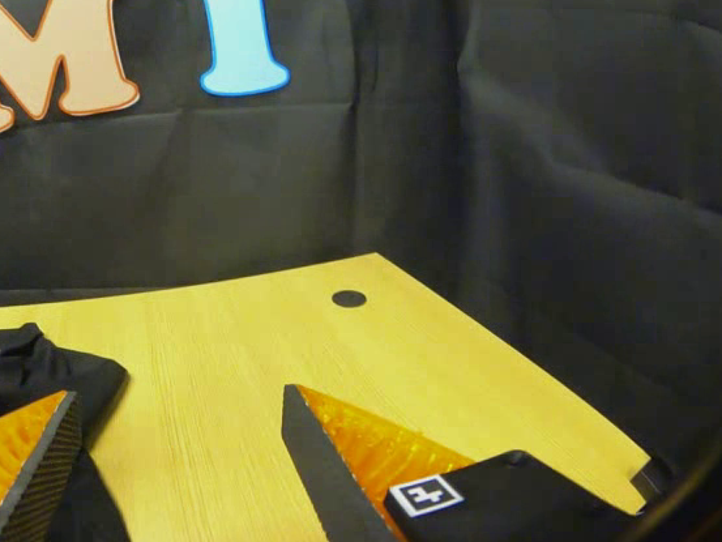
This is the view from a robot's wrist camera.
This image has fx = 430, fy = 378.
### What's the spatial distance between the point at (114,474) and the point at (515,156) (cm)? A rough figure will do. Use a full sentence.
In the real scene, the point at (114,474) and the point at (515,156) are separated by 93 cm, point to point.

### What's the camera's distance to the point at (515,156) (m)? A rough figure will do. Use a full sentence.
Seen from the camera, the point at (515,156) lies at a depth of 0.88 m.

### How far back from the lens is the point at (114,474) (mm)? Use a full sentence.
The distance between the lens and the point at (114,474) is 302 mm.

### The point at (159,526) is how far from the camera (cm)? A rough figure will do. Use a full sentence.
Along the camera's viewing axis, the point at (159,526) is 26 cm out.

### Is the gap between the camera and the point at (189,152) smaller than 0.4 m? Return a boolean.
False

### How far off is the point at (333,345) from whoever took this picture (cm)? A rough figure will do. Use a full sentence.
Looking through the camera, the point at (333,345) is about 56 cm away.

